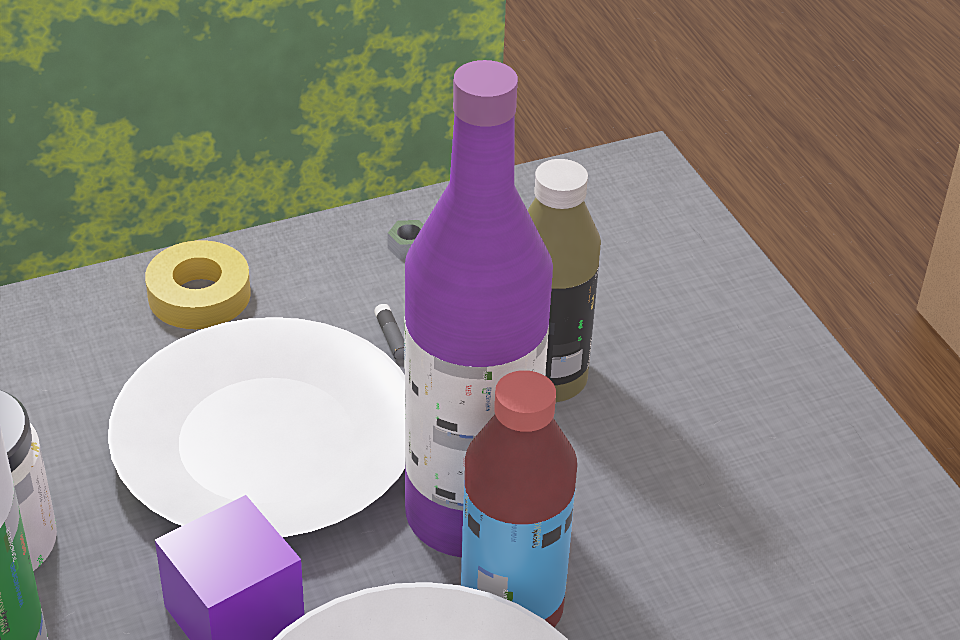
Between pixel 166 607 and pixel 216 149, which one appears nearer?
pixel 166 607

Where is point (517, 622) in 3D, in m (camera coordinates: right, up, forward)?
(0.019, -0.157, 0.907)

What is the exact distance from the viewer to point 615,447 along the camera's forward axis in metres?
1.059

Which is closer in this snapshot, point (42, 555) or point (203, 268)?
point (42, 555)

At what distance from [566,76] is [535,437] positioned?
199.5cm

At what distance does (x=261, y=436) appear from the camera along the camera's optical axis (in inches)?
41.41

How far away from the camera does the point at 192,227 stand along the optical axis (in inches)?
62.55

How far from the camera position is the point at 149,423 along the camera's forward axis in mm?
1047

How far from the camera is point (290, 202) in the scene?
5.301ft

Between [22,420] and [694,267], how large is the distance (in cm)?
47.5

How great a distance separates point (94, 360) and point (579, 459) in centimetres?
31.3

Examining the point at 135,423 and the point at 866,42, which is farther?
the point at 866,42

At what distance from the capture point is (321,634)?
90.4cm

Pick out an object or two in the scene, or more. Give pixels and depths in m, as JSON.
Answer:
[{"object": "battery", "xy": [391, 330], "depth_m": 1.116}, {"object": "bottle", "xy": [469, 303], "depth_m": 0.865}]

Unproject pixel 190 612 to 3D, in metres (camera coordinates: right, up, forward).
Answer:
(-0.153, -0.154, 0.920)

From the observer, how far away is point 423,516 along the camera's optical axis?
3.229 ft

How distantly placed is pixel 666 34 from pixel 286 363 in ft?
6.320

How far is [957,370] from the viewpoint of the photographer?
231.7cm
